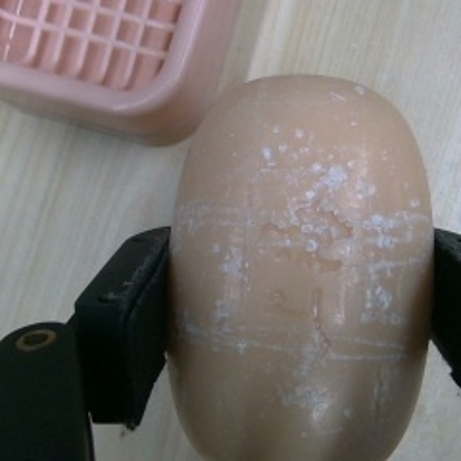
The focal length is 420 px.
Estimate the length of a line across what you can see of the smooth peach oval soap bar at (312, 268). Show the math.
Real size ≈ 5.2 cm
Endpoints: (171, 266), (430, 270)
Apparent size = sqrt((430 - 171)^2 + (270 - 266)^2) = 259 px
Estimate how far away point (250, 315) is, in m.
0.075
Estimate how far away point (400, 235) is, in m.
0.079
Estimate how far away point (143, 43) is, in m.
0.127
